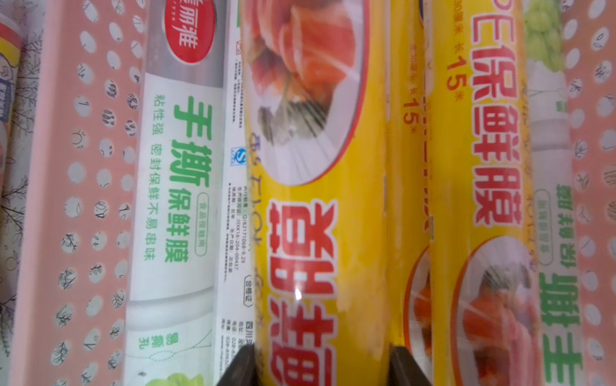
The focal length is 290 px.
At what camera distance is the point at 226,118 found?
0.16m

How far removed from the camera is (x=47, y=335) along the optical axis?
125mm

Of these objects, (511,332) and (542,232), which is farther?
(542,232)

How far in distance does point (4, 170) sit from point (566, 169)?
35.3 cm

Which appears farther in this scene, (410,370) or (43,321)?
(43,321)

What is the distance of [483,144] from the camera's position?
0.11m

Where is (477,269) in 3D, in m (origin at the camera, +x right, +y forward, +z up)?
(0.064, 0.108, -0.027)

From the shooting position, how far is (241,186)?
0.15m

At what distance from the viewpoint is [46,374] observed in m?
0.12

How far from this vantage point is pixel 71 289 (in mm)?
134

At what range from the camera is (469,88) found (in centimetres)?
11.6

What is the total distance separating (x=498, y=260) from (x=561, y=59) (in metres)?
0.11

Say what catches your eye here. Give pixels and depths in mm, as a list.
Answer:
- PE-marked yellow roll [489, 146]: 111 mm
- white roll [176, 192]: 154 mm

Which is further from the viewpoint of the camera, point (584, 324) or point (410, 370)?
point (584, 324)

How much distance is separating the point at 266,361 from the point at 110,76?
0.511 ft

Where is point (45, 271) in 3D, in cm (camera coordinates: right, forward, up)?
(-10.9, 12.5, -3.1)

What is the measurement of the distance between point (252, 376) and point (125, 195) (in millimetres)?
124

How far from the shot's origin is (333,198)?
0.239 feet
